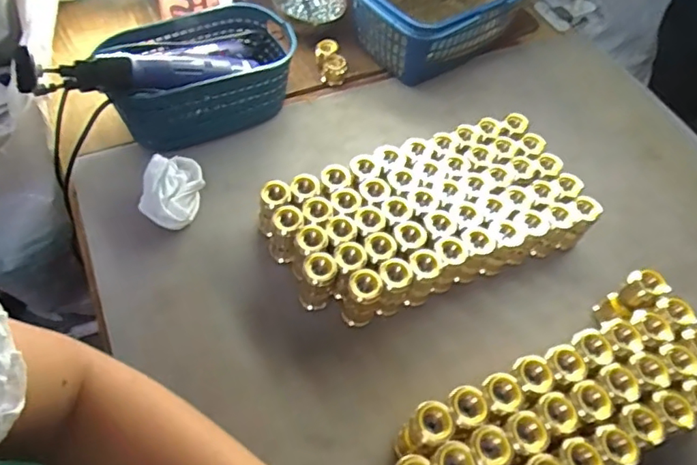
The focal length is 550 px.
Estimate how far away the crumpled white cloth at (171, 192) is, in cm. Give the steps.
Endpoints: (183, 156), (165, 229)
Physical size ≈ 8.2 cm
Size in pixels = √((183 - 165)² + (229 - 156)²) = 75 px
Depth = focal length · physical size / size in pixels = 550 · 8.2 / 75 = 60.1 cm
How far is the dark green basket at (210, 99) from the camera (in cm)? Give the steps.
Endpoints: (107, 93), (298, 44)
Physical size ≈ 24.8 cm
Size in pixels = √((298 - 107)² + (93 - 44)²) = 197 px
Depth = focal length · physical size / size in pixels = 550 · 24.8 / 197 = 69.2 cm
